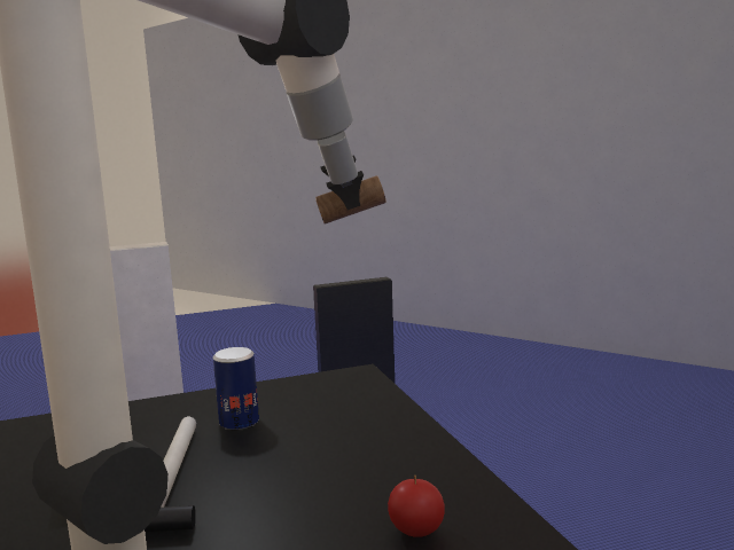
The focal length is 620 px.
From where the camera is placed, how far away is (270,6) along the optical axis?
613 millimetres

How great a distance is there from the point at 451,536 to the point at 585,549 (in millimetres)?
1612

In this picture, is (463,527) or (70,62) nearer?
(70,62)

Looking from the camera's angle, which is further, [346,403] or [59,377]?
[346,403]

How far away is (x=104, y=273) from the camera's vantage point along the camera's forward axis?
20.14 inches

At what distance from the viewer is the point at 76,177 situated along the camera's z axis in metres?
0.482

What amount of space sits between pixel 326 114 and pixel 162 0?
0.220 metres

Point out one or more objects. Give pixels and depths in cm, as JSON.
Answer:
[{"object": "cylinder", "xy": [337, 206], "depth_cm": 78.9}, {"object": "can", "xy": [236, 389], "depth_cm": 96.8}]

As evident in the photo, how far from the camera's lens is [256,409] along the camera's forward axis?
3.283 feet

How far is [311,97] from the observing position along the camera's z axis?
2.279ft

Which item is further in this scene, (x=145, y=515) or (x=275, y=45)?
(x=275, y=45)

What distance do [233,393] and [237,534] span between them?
282 millimetres

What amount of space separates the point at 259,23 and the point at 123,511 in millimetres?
481

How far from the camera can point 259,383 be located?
1185 millimetres

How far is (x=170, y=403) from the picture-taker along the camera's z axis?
109.8 centimetres

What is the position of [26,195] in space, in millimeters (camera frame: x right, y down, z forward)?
(-271, -64, 477)

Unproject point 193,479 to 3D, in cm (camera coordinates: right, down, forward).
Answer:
(-24.0, 28.3, 84.1)

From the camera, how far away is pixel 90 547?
538 millimetres
